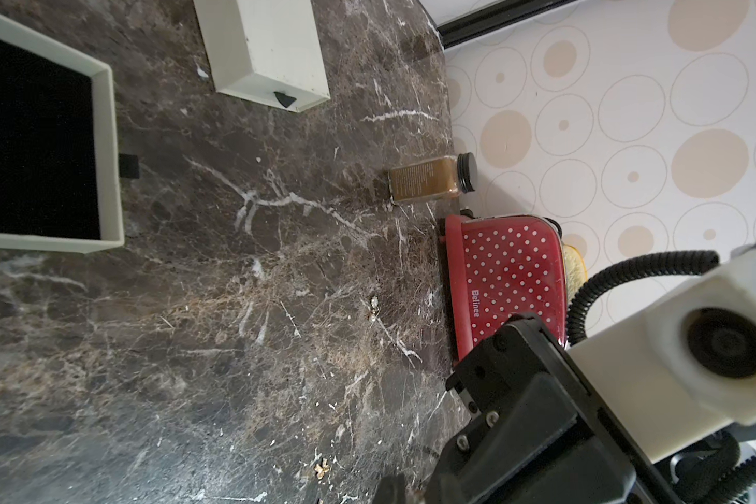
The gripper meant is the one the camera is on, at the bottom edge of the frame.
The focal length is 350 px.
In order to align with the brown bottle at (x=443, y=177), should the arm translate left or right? right
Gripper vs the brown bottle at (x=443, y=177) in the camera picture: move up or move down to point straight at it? up
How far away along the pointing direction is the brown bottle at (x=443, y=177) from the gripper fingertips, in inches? 14.3 inches
